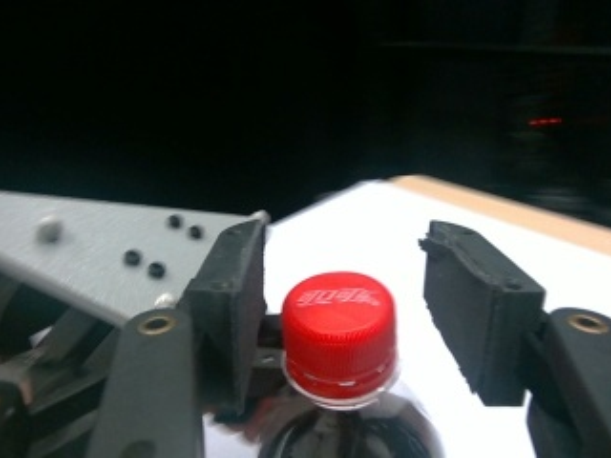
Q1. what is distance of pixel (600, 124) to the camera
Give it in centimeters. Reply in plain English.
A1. Roughly 150.6 cm.

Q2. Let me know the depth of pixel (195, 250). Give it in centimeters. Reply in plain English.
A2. It's 12.1 cm away.

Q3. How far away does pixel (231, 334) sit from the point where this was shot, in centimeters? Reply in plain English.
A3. Roughly 7.0 cm from the viewpoint.

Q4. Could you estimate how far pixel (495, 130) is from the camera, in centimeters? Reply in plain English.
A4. 152.4 cm, roughly.

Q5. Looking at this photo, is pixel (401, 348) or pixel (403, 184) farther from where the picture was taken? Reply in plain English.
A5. Looks like pixel (403, 184).

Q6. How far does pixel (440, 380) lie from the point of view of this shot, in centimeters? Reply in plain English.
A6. That's 32.5 cm.

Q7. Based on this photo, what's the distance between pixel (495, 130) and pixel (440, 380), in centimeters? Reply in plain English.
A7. I'd say 142.3 cm.

